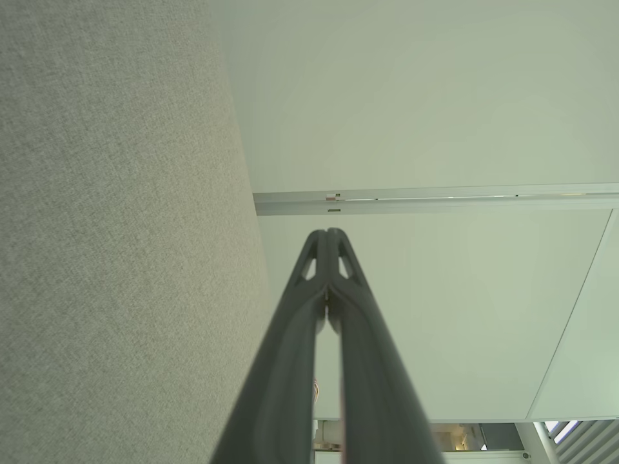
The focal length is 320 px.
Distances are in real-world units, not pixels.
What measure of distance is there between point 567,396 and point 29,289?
1.659 m

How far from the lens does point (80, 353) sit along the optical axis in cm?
17.6

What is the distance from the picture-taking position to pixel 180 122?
0.889 ft

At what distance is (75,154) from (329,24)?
23.76 inches

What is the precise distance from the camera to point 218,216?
34.5cm

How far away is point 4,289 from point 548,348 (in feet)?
4.651

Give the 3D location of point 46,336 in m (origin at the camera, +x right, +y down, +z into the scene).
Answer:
(-0.133, 0.053, 0.157)

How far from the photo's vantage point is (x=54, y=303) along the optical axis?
0.160 meters

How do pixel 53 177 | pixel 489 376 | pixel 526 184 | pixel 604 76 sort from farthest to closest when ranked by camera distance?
pixel 489 376
pixel 526 184
pixel 604 76
pixel 53 177

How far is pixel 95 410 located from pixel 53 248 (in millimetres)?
103

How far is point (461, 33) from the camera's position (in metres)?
0.594

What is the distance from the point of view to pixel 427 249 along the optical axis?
0.911 meters

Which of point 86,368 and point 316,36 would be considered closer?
point 86,368

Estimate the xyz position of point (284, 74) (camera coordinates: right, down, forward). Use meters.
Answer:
(-0.053, -0.345, 0.671)

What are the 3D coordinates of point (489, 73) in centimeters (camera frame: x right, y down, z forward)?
(37.7, -33.1, 62.9)

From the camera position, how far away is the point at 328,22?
607mm

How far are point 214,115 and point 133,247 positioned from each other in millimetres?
194

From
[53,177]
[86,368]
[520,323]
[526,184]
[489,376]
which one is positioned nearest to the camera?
[53,177]

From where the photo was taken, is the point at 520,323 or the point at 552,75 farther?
the point at 520,323

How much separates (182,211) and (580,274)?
113.0 cm

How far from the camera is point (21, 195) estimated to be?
0.142m

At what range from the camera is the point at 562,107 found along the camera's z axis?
650 mm

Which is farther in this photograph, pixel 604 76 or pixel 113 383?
pixel 604 76
